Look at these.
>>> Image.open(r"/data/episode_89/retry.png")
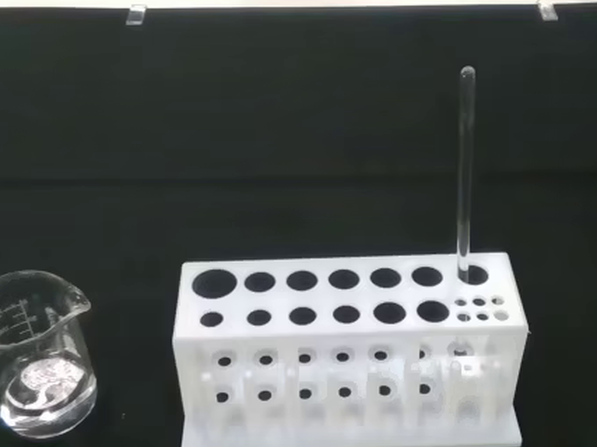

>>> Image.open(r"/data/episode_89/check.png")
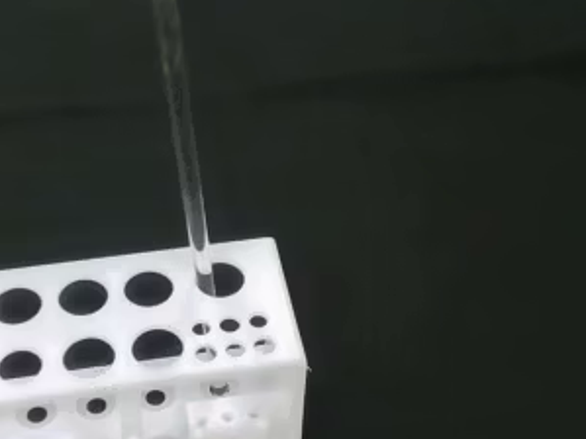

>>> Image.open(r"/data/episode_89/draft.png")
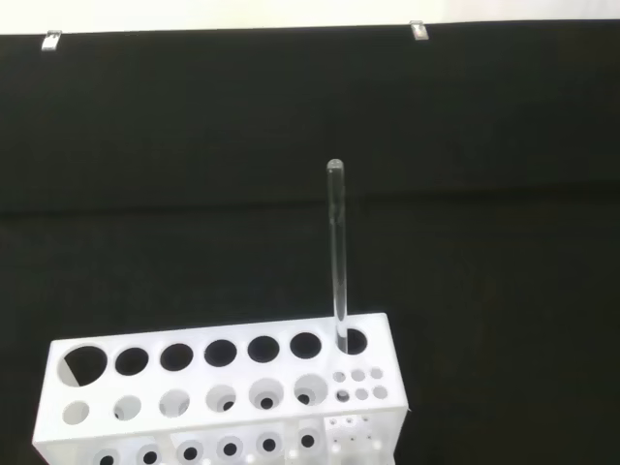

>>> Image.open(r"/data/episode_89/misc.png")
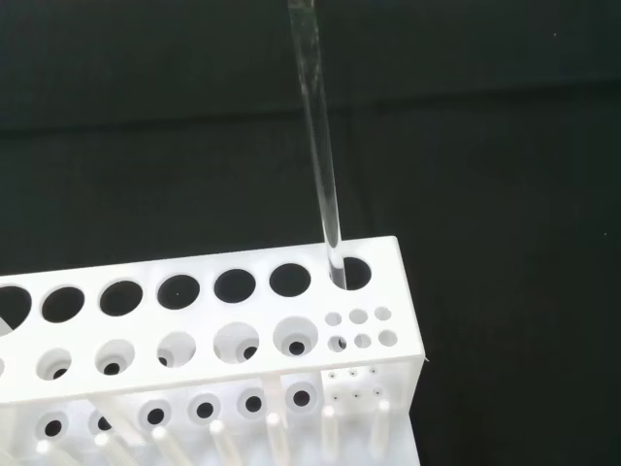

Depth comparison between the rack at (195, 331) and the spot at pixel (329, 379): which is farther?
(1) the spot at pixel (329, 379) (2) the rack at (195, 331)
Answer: (1)
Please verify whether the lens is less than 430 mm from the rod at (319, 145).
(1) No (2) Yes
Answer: (2)
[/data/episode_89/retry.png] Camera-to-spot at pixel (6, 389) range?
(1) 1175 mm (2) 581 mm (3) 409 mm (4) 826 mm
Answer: (2)
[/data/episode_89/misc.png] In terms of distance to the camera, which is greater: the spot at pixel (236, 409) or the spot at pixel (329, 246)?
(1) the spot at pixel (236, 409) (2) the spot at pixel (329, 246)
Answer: (1)
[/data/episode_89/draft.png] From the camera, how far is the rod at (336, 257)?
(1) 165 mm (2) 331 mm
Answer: (2)
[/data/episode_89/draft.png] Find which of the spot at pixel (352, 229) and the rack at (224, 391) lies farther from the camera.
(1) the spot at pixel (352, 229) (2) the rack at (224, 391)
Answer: (1)
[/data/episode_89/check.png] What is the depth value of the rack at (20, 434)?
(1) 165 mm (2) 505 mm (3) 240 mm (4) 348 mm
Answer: (2)
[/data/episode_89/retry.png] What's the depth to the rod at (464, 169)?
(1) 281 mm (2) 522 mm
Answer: (2)
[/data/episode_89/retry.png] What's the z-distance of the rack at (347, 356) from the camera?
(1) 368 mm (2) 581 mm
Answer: (2)
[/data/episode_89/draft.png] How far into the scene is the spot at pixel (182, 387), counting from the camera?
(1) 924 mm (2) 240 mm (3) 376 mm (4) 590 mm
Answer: (3)
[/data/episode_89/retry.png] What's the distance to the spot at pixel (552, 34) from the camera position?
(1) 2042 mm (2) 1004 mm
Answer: (2)
